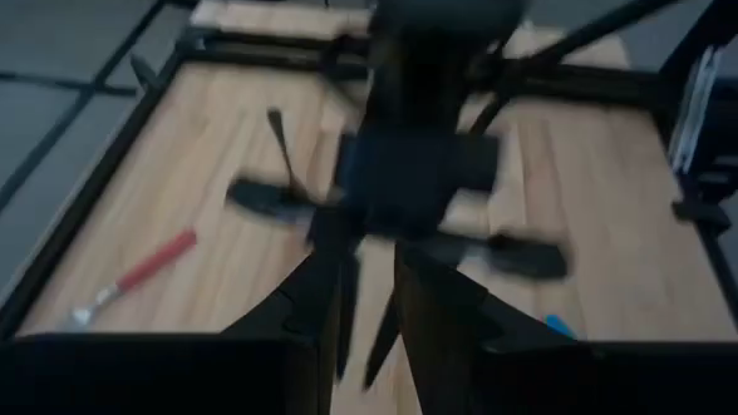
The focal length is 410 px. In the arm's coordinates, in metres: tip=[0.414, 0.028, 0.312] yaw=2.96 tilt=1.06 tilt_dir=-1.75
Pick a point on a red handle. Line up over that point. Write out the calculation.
Red handle: pixel (173, 250)
Going straight down, the gripper lands: below the image
Offset right in the image ≈ -0.200 m
Offset up in the image ≈ 0.191 m
Image right, in the arm's axes = (cos(yaw), sin(yaw)) = (cos(2.96), sin(2.96)) = (-0.984, 0.181)
Image up, in the arm's axes = (-sin(yaw), cos(yaw)) = (-0.181, -0.984)
Move = offset right · image right + offset up · image up = -0.200 · (-0.984, 0.181) + 0.191 · (-0.181, -0.984) = (0.162, -0.224) m
New position = tip + move = (0.414, 0.028) + (0.162, -0.224) = (0.576, -0.196) m
Length of the move = √(0.162² + (-0.224)²) = 0.276 m
Already lined up (within 0.02 m)? 0.276 ≥ 0.02, so no
